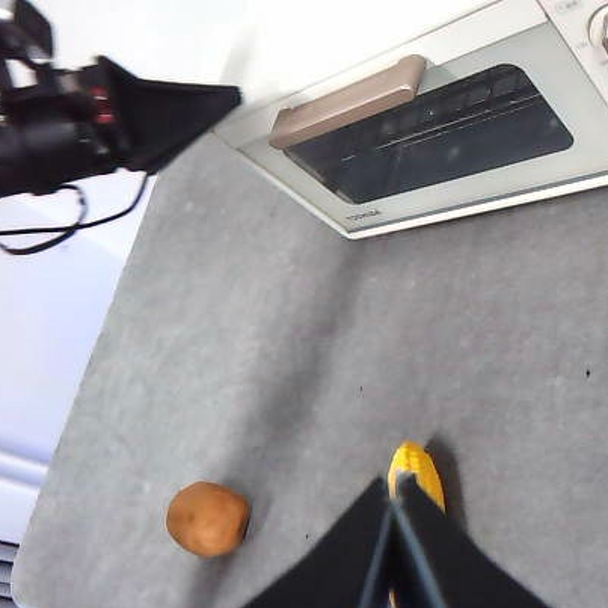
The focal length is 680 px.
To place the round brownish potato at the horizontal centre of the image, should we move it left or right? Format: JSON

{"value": "right"}

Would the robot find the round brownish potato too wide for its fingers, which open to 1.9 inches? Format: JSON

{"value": true}

